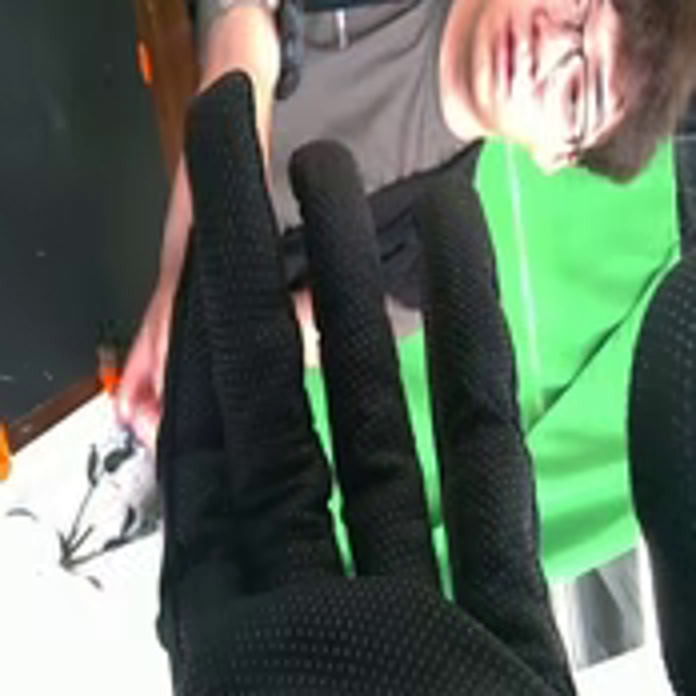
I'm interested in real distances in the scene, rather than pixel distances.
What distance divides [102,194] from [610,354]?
1465 mm

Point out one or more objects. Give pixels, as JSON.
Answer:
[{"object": "flower", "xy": [118, 462]}]

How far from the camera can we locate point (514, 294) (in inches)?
55.58

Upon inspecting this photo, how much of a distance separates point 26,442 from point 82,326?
5.5 cm

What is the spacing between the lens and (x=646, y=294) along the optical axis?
1.33 meters

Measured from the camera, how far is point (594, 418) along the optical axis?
1.43 m

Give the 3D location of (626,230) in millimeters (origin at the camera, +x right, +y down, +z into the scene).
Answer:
(822, -196, 1322)

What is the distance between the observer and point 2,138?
22.1cm

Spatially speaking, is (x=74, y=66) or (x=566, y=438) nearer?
(x=74, y=66)

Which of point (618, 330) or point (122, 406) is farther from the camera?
point (618, 330)

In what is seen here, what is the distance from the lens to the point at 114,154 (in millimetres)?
305

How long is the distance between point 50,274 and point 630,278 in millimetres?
1502

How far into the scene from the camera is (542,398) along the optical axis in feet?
4.78

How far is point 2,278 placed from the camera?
209 millimetres

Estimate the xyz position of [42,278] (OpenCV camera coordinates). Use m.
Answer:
(-0.155, -0.020, 0.231)

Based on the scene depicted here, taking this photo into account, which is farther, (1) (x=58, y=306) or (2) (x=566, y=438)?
(2) (x=566, y=438)

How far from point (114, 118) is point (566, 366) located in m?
1.40

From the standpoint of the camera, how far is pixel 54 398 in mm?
225
